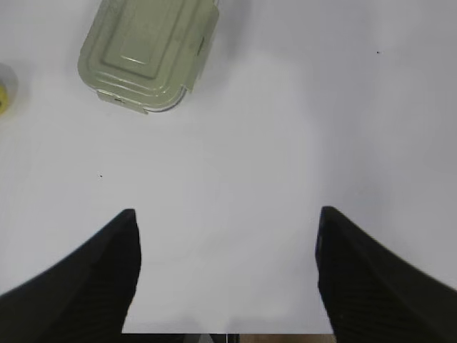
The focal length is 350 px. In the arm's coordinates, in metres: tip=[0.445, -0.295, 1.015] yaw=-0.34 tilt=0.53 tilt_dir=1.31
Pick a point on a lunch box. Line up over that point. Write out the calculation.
Lunch box: at (146, 50)
Spot straight below the gripper: (233, 207)
Gap right in the image ≈ -0.076 m
Gap up in the image ≈ 0.143 m
Image right, in the arm's axes = (cos(yaw), sin(yaw)) = (cos(-0.34), sin(-0.34)) = (0.943, -0.333)
Image up, in the arm's axes = (-sin(yaw), cos(yaw)) = (0.333, 0.943)
Move = gap right · image right + gap up · image up = -0.076 · (0.943, -0.333) + 0.143 · (0.333, 0.943) = (-0.024, 0.160) m
New position = tip + move = (0.445, -0.295) + (-0.024, 0.160) = (0.421, -0.135) m
Length of the move = √((-0.024)² + 0.160²) = 0.162 m
Lined up before moving (within 0.02 m)? 0.162 ≥ 0.02, so no
